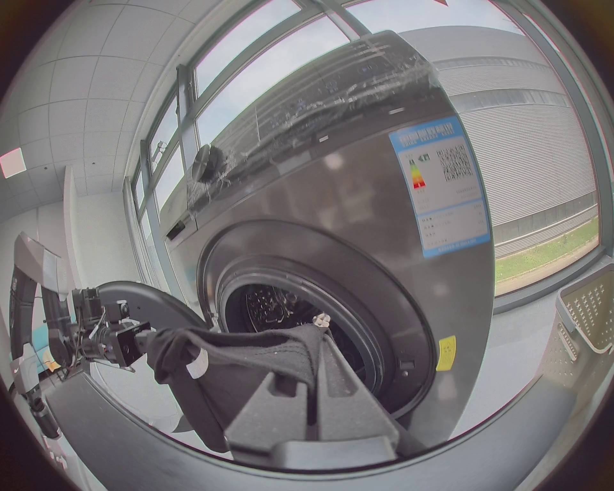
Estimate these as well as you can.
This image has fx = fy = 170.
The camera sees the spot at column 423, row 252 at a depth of 12.7 centimetres.
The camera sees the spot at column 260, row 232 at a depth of 20.9 centimetres.
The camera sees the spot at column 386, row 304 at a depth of 15.9 centimetres.
